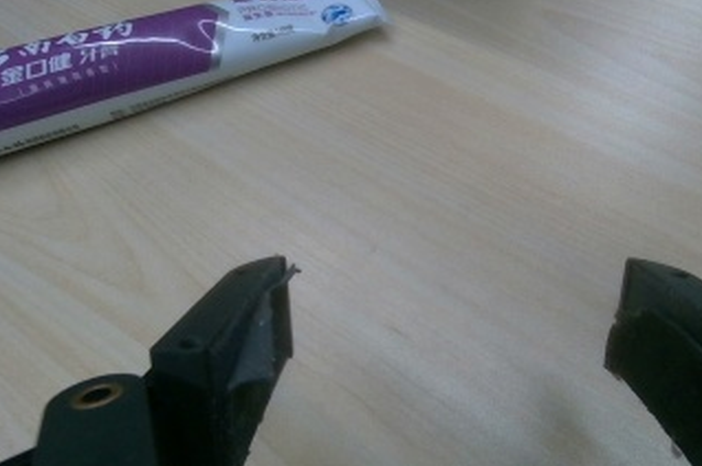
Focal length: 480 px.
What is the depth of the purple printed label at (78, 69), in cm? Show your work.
Actual size ≈ 2.5 cm
Edge pixels: (68, 33), (88, 103)
Apparent size = √((88 - 68)² + (103 - 33)²) = 73 px
Distance from the camera = focal length · actual size / apparent size = 480 · 2.5 / 73 = 16.4 cm
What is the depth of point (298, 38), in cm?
18.6
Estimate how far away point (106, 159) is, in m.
0.171
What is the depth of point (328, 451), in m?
0.118
